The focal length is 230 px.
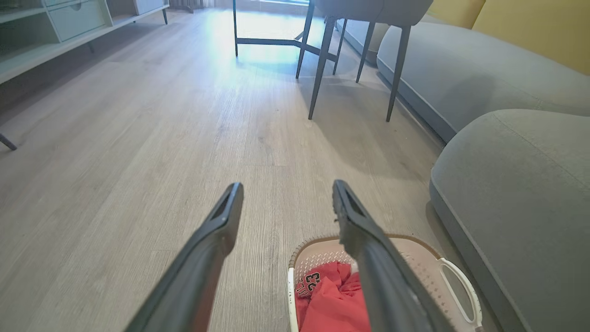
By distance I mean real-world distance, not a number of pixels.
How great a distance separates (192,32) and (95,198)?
5.928ft

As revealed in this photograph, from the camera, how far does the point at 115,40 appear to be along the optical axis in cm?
159.6

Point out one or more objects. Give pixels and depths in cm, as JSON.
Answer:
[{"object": "basket", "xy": [414, 251], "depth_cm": 45.6}, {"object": "low pale cabinet", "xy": [55, 27], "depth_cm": 96.6}]

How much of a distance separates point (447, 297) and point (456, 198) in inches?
9.78

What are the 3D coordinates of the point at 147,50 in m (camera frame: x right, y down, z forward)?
(-1.037, -0.813, 1.515)

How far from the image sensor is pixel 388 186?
77.0 centimetres

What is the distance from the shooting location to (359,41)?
1768 mm

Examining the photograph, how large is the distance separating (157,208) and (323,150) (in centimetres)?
59.0

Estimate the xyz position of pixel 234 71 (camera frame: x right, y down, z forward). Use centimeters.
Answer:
(-37.3, -58.7, 136.8)

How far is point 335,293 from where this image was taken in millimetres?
425

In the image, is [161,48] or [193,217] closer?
[193,217]

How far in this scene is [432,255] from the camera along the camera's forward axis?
1.416 ft

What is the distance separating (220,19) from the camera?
2.295 m

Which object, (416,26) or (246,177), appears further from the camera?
(416,26)

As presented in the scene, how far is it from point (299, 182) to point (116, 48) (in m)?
1.714

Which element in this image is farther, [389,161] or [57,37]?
[57,37]

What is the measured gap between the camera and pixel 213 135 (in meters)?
0.899

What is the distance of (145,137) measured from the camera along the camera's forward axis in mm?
853
